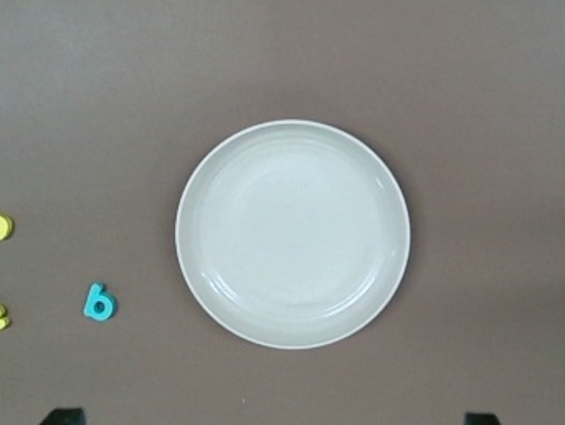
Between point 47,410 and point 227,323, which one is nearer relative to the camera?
point 227,323

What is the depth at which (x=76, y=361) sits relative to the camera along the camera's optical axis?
0.610m

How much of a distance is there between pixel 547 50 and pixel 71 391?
20.72 inches

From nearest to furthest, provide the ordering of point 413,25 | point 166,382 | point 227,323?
point 413,25
point 227,323
point 166,382

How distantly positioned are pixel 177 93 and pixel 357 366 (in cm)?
29.2

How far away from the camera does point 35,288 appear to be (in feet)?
1.967

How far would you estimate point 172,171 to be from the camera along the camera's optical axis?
0.567 m

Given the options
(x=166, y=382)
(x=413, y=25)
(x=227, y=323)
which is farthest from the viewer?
(x=166, y=382)

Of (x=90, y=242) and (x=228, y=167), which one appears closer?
(x=228, y=167)

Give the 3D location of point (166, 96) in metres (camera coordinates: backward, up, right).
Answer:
(-0.556, 0.100, -0.100)

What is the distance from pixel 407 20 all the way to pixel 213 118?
0.184 m

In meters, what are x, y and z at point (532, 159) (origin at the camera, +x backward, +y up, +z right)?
(-0.537, 0.046, 0.216)

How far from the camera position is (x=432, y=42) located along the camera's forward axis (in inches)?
20.74

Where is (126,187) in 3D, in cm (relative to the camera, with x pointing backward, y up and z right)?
(-57.4, 2.2, -13.7)

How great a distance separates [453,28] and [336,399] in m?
0.346

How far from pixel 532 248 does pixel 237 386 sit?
0.296m

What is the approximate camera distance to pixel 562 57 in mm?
519

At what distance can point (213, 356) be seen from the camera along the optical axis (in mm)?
597

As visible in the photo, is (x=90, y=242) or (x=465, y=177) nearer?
(x=465, y=177)

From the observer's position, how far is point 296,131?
535 mm

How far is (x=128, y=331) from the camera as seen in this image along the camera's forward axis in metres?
0.599

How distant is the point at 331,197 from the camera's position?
0.553 m

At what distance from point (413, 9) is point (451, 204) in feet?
0.555
